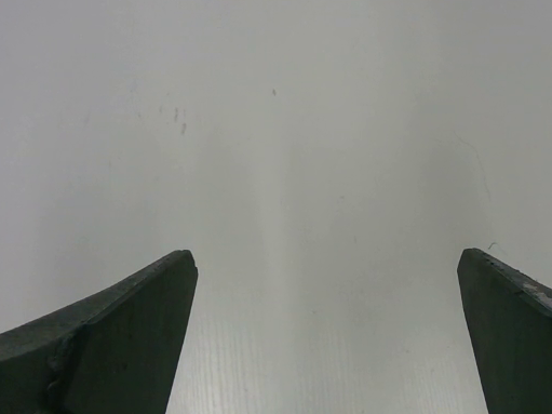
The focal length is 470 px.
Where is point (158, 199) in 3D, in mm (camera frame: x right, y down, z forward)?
(-102, -7, 424)

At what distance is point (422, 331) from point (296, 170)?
0.178 meters

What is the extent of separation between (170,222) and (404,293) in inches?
8.33

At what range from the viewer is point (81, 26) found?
473 mm

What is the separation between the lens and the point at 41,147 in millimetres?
442

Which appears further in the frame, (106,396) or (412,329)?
(412,329)

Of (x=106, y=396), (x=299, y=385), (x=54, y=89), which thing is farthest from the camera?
(x=54, y=89)

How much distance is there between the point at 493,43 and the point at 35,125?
446 mm

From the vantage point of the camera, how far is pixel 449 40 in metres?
0.452

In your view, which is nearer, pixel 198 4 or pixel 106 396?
pixel 106 396

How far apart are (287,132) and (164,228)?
0.139 metres

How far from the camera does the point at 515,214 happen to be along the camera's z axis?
40.3 centimetres

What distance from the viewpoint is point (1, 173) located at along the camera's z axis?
43.7cm

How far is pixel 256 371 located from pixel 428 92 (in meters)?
0.299

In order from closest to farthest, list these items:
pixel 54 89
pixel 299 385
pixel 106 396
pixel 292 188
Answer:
pixel 106 396 → pixel 299 385 → pixel 292 188 → pixel 54 89

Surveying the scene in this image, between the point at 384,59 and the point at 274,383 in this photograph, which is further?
the point at 384,59

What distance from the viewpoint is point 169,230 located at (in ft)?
1.367

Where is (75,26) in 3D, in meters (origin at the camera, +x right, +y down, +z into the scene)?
(-0.193, -0.175, 0.473)

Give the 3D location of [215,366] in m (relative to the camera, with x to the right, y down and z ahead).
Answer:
(-0.048, 0.129, 0.386)

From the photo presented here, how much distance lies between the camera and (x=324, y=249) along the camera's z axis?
0.405m

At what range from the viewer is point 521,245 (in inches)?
15.58

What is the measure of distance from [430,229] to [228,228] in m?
0.178

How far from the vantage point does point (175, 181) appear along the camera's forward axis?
428 mm
